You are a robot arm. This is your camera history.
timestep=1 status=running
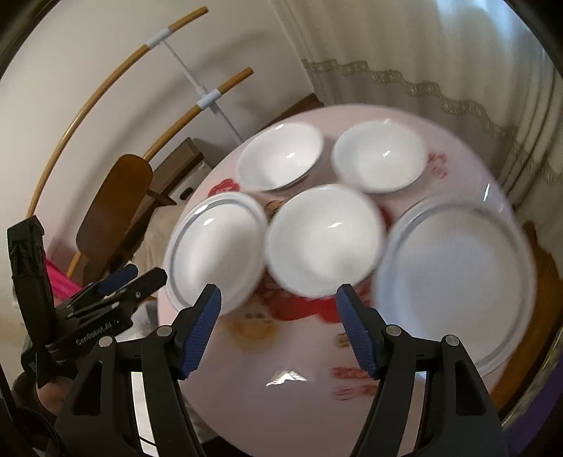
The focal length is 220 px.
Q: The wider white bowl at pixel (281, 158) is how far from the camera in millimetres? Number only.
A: 314
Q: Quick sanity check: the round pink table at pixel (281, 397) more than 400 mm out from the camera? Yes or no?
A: No
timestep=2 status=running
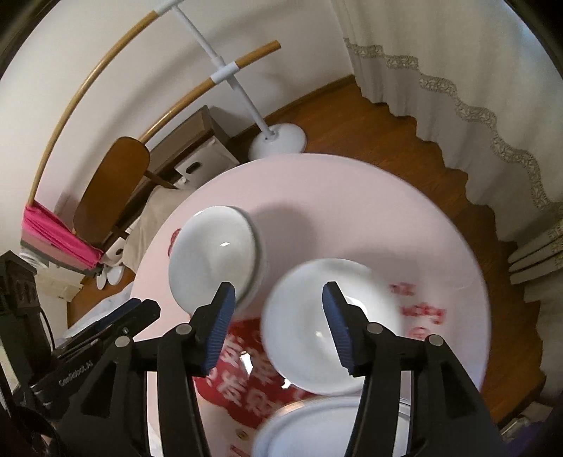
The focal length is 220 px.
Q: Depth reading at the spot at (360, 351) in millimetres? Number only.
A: 68
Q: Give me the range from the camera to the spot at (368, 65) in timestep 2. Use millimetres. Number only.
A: 828
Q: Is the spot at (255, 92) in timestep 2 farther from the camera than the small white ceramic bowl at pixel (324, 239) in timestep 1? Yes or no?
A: Yes
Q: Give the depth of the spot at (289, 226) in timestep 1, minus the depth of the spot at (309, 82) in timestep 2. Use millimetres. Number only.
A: -1005
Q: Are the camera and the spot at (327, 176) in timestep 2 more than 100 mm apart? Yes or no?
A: Yes
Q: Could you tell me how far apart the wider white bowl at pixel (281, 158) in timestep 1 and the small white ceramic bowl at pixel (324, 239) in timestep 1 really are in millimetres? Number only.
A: 150
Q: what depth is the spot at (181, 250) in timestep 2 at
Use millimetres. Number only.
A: 242
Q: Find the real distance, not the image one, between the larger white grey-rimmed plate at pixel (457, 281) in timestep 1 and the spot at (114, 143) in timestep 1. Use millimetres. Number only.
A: 1605
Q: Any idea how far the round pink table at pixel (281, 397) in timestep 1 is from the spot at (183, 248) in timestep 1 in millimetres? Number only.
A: 297
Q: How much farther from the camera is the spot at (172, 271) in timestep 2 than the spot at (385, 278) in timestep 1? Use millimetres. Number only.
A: 52
